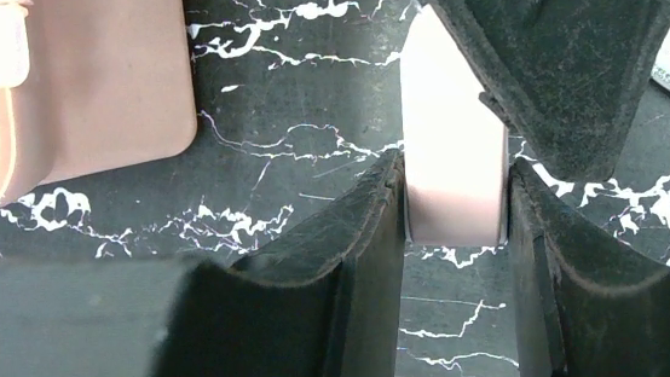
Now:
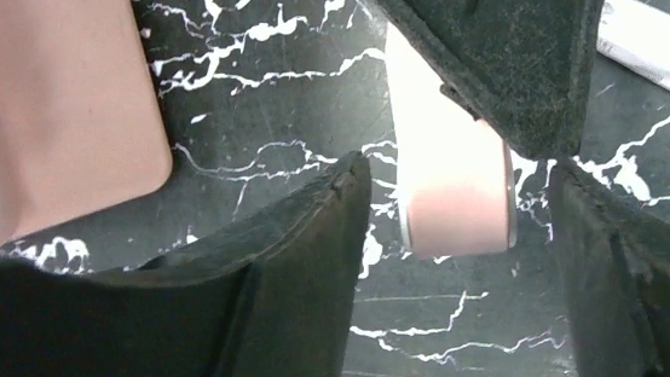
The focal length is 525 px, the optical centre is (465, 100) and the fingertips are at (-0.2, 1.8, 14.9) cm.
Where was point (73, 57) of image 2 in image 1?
[119, 7]
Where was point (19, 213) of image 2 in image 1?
[53, 161]
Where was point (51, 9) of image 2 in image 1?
out of view
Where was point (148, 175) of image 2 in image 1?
[173, 138]
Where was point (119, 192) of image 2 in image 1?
[144, 152]
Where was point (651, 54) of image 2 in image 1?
out of view
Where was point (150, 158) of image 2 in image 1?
[178, 122]
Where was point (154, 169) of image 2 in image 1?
[179, 133]
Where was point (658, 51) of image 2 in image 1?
out of view
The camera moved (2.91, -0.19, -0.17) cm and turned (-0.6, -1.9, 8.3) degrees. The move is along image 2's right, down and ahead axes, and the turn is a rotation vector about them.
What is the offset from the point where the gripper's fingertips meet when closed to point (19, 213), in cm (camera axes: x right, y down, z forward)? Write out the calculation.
Same point in image 1: (53, 161)
Lens distortion: small
Without the rotation = (53, 161) rotated by (0.6, 1.9, -8.3) degrees = (93, 210)
Shift in x = 93 - 19 = 74 px
Pixels from centre = 93 - 465 = -372 px
Depth = (focal length · move right - pixels from centre · move ahead) / shift = (525 · 2.91 - (-372) · (-0.17)) / 74 = (1527.75 - 63.24) / 74 = 1464.51 / 74 = 19.8 cm
Right of the camera ≈ -17.1 cm
Down from the camera ≈ 4.4 cm
Offset = (right, down, depth) - fingertips = (-17.1, 4.4, 19.8) - (-0.2, 1.8, 14.9) = (-16.9, 2.6, 4.9) cm
If I closed now, would that point be between the fingertips? no
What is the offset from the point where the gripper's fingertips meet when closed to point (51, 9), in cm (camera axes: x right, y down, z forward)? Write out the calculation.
Same point in image 1: out of view, so can't triangulate
Estimated depth ≈ 23.1 cm
Right of the camera ≈ -18.5 cm
Down from the camera ≈ -4.1 cm
Offset = (right, down, depth) - fingertips = (-18.5, -4.1, 23.1) - (-0.2, 1.8, 14.9) = (-18.3, -5.9, 8.2) cm
If I closed now, would that point be between the fingertips? no
